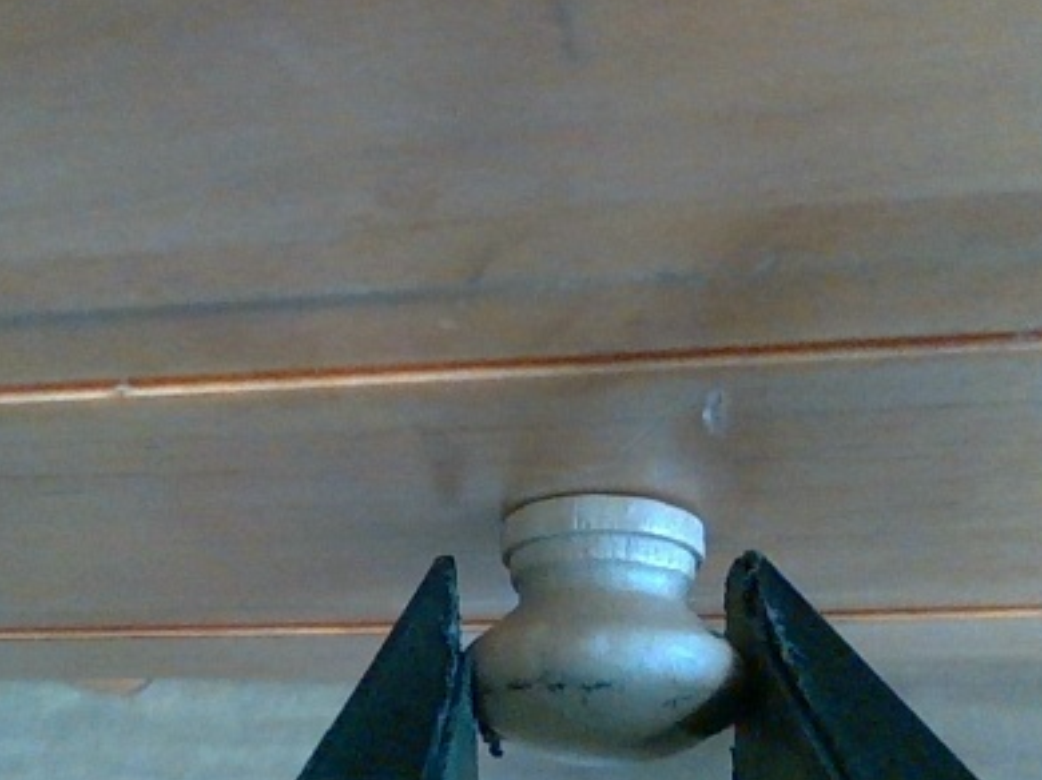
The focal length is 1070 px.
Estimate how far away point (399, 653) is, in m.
0.082
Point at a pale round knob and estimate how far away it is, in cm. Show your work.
Pixel: (605, 663)
Endpoints: (605, 495), (605, 754)
Apparent span = 754 - 495 = 259 px
Actual span ~ 2.1 cm
Distance from the camera = focal length * actual span / apparent span = 1070 * 2.1 / 259 = 8.7 cm
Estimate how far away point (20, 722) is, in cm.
41.5
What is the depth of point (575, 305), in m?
0.067
